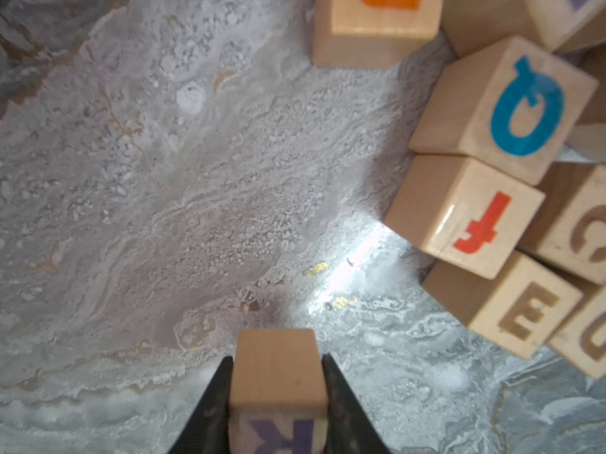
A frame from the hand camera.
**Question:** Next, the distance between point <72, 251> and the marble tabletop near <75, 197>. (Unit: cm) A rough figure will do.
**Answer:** About 2cm.

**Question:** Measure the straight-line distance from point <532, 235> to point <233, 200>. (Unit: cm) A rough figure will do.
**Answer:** About 11cm.

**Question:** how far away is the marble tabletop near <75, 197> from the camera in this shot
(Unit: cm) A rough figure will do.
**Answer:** About 9cm.

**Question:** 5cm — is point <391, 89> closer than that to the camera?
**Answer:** No.

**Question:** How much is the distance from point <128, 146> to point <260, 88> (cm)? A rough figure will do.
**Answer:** About 6cm.

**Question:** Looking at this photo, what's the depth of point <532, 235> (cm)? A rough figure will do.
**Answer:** About 9cm.

